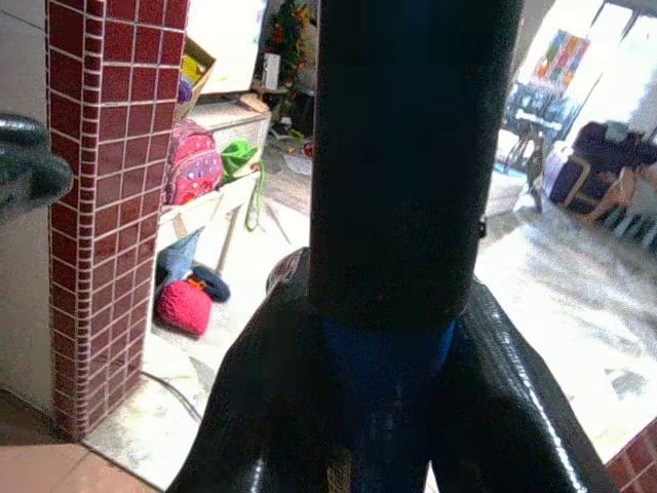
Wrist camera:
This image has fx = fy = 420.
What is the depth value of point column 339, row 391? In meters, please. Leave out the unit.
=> 0.063
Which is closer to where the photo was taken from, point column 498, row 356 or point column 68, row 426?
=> point column 498, row 356
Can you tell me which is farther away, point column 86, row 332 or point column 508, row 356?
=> point column 86, row 332
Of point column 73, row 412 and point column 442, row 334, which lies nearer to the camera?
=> point column 442, row 334
